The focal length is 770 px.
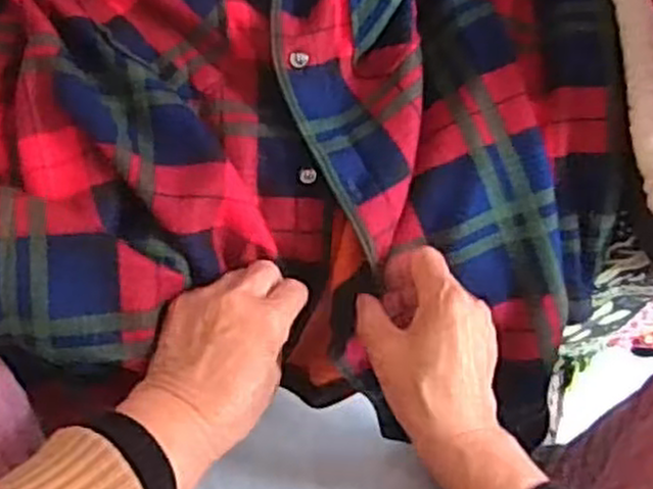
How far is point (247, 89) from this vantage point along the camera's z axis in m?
0.516

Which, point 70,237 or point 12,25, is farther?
point 12,25

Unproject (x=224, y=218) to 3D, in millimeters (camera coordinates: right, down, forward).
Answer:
(-64, -17, 484)

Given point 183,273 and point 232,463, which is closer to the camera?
point 183,273

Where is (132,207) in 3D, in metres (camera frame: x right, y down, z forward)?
(-0.120, -0.024, 0.475)

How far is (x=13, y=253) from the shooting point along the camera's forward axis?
428 millimetres

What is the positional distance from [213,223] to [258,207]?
0.099ft

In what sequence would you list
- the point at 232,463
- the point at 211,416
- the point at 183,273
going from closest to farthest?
the point at 211,416
the point at 183,273
the point at 232,463

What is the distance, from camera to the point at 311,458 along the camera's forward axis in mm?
871

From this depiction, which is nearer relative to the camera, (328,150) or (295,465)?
(328,150)

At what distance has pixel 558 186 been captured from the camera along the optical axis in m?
0.510

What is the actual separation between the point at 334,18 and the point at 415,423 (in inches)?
10.34

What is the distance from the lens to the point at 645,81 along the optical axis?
0.508 meters

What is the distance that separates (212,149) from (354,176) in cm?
9.2

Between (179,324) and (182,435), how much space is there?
0.208 ft

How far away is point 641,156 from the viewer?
1.630ft

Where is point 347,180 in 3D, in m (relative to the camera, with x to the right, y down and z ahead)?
(0.013, -0.042, 0.493)

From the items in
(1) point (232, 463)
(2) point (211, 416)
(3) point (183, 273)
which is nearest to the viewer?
(2) point (211, 416)

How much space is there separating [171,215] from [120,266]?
1.64 inches

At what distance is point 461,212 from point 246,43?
0.595 feet

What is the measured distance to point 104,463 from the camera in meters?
0.386

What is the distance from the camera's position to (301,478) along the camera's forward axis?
0.868 m

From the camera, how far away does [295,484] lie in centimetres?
86.5
